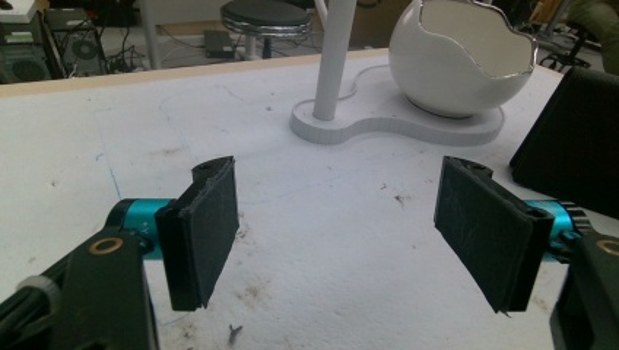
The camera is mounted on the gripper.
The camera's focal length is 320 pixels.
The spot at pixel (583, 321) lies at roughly 6.6 centimetres from the camera.
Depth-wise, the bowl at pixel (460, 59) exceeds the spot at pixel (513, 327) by 9.5 centimetres.
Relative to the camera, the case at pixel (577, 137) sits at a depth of 23.7 centimetres.
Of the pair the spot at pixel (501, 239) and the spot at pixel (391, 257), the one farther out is the spot at pixel (391, 257).
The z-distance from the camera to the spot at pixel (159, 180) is 21.9 centimetres.
